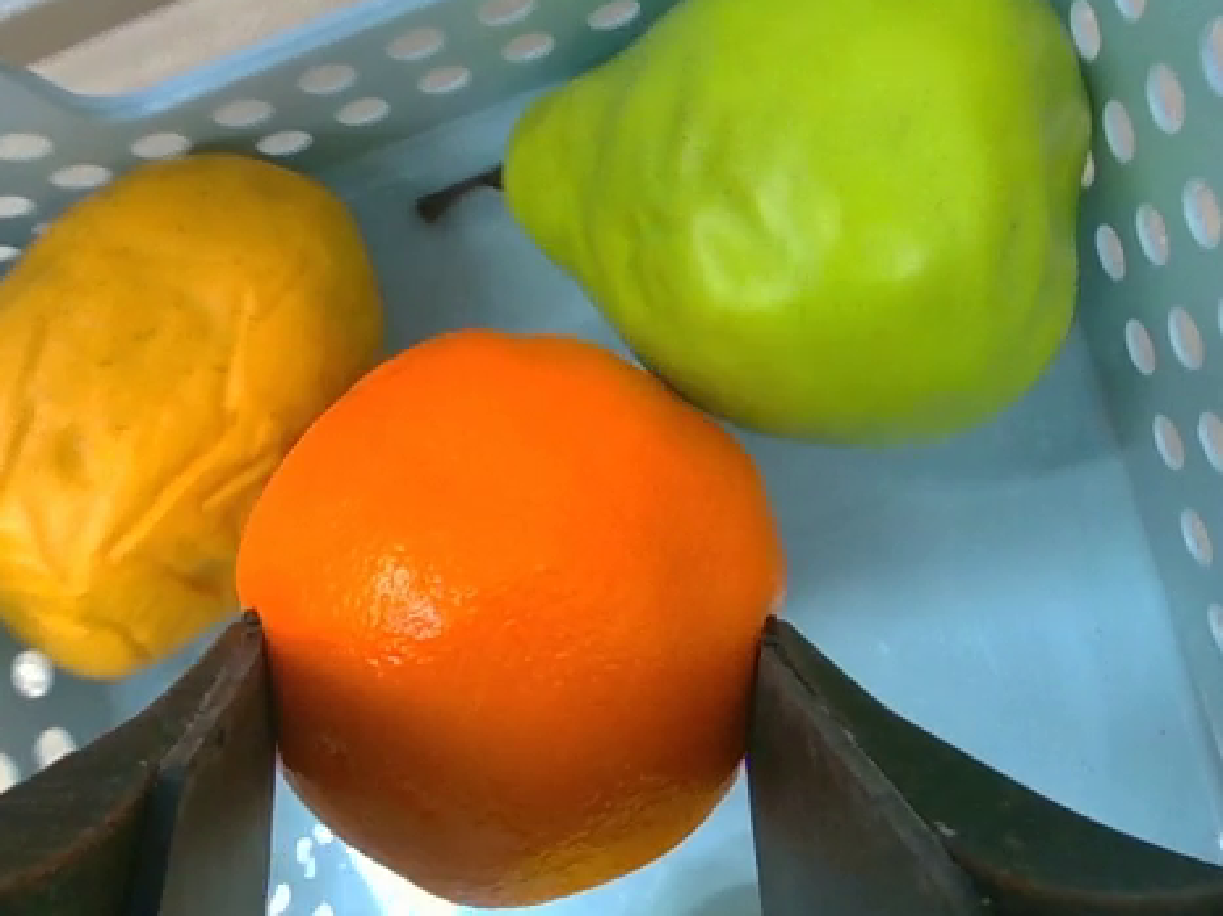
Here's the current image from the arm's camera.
So how far is the orange fruit at (510, 557) from the light-blue basket at (1182, 586)? Roughly is fine. -> ~12 cm
Teleop here, how wide is the orange fruit at (510, 557) so I can set the jaws? Roughly is fine. -> ~6 cm
Identify the one closer to the camera: the orange fruit at (510, 557) or the light-blue basket. -> the orange fruit
